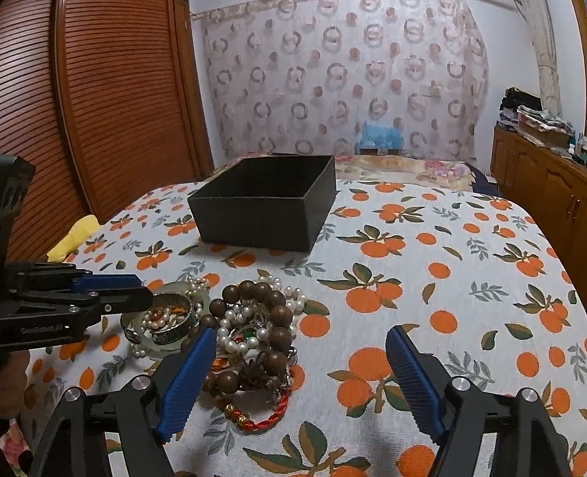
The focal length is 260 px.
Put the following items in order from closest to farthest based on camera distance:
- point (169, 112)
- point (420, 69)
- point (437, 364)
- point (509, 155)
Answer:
point (437, 364) < point (169, 112) < point (509, 155) < point (420, 69)

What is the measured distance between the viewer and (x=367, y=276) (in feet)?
0.685

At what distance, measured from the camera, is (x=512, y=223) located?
245 mm

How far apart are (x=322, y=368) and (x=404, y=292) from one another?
0.290 feet

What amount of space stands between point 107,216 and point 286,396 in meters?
1.032

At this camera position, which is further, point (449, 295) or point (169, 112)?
point (169, 112)

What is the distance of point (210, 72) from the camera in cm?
192.5

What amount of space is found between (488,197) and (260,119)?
2107 millimetres

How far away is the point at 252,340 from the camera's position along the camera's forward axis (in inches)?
5.81

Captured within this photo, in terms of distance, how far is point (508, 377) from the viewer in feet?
0.354

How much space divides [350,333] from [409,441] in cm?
8.3

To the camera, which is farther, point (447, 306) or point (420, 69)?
point (420, 69)

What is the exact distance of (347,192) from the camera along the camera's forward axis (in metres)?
0.345

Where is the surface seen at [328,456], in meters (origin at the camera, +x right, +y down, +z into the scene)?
(0.017, 0.110, 0.099)

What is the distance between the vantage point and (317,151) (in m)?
2.135

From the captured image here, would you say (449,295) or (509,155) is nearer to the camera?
(449,295)

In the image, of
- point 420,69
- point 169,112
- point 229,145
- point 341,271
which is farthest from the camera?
point 229,145

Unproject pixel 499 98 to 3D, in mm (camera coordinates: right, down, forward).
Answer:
(1617, -1178, 1393)

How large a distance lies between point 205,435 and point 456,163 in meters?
1.552

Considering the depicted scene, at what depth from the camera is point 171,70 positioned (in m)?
1.052

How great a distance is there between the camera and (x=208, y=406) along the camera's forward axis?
0.130 meters

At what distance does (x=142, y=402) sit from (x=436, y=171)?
142.9 cm

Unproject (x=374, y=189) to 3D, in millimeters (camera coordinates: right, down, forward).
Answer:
(110, -69, 345)
